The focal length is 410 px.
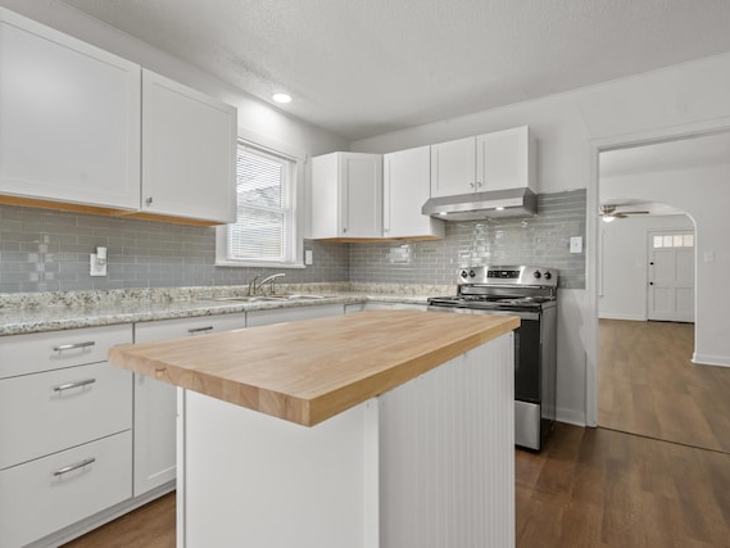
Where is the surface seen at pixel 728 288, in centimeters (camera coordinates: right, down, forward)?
(422, 16, 488)

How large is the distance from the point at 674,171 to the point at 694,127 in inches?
125

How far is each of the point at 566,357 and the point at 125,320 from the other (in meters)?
2.95

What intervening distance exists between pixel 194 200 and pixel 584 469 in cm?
275

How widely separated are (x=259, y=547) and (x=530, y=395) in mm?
2184

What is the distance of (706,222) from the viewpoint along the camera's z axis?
5.07 m

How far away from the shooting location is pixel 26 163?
172cm

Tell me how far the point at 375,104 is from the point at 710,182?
175 inches

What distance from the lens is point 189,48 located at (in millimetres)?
2527

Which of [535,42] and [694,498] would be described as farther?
[535,42]

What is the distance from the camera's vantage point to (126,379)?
181 cm

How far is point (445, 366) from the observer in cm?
100

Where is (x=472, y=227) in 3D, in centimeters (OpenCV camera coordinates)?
(94, -41, 362)

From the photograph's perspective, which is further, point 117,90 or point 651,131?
point 651,131

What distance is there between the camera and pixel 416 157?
3.56 m

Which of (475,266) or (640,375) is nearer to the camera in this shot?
(475,266)

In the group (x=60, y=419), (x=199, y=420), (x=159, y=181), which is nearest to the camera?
(x=199, y=420)

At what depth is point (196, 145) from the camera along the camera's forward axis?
2.43 meters

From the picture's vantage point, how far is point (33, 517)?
1.53 metres

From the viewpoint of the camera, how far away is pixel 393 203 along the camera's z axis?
3.72 meters

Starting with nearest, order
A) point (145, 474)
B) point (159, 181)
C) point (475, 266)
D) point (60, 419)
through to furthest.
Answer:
point (60, 419)
point (145, 474)
point (159, 181)
point (475, 266)

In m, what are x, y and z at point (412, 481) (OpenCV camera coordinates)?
(0.09, 0.42, 0.83)

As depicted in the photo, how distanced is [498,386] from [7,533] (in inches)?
72.3
